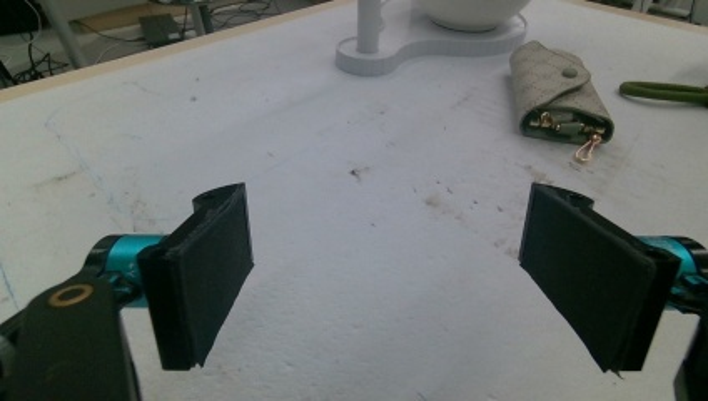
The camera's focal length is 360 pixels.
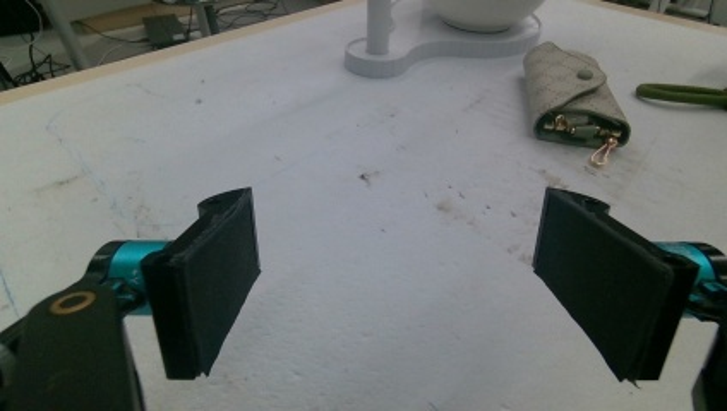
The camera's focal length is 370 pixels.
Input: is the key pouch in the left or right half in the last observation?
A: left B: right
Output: B
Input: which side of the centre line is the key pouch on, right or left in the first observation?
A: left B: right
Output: B
